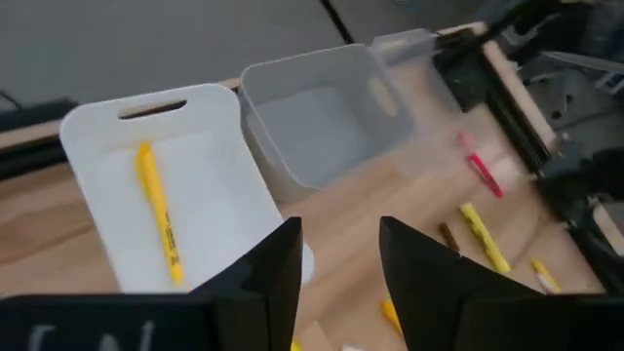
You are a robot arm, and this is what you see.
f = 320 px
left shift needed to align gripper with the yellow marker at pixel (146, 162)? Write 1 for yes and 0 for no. 1
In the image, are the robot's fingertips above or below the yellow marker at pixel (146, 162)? Below
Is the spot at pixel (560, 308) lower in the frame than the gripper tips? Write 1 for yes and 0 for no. 1
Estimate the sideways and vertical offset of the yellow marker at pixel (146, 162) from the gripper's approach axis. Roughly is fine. Left 0.17 m, then down 0.03 m
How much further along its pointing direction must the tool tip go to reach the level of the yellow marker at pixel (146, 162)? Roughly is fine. About 0.19 m
